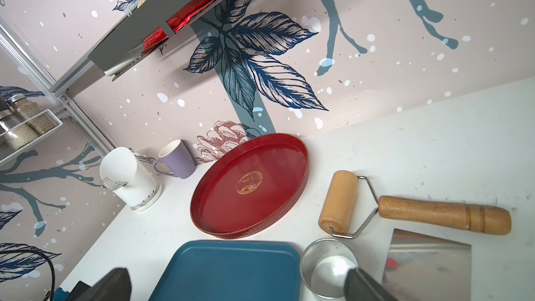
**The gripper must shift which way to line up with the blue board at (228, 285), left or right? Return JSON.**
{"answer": "left"}

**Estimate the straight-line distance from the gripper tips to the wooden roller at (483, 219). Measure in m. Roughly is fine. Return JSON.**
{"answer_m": 0.30}

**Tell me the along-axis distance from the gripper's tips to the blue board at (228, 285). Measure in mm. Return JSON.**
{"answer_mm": 161}

